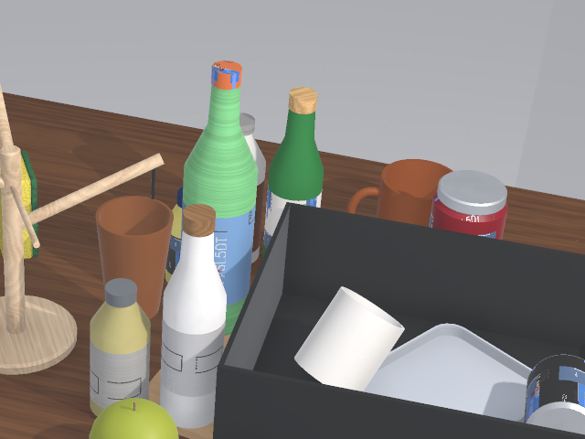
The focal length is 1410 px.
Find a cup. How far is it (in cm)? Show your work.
Location: (135, 251)
Edge pixels: (100, 250), (166, 260)
Apparent span = √((166 - 100)² + (260 - 250)²) = 67 px
Physical span ≈ 6.7 cm
Depth = focal length · physical span / apparent span = 1410 · 6.7 / 67 = 141.0 cm
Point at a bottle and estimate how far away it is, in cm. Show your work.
Location: (226, 186)
Edge pixels: (183, 195), (255, 199)
Apparent span = √((255 - 183)² + (199 - 195)²) = 72 px
Physical span ≈ 7.4 cm
Depth = focal length · physical span / apparent span = 1410 · 7.4 / 72 = 144.9 cm
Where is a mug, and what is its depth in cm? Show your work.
Location: (348, 342)
Edge pixels: (317, 323), (379, 364)
Apparent span = √((379 - 317)² + (364 - 323)²) = 74 px
Physical span ≈ 7.4 cm
Depth = focal length · physical span / apparent span = 1410 · 7.4 / 74 = 141.0 cm
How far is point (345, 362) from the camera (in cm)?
137.7
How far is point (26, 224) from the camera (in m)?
1.302
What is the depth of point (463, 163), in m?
3.289
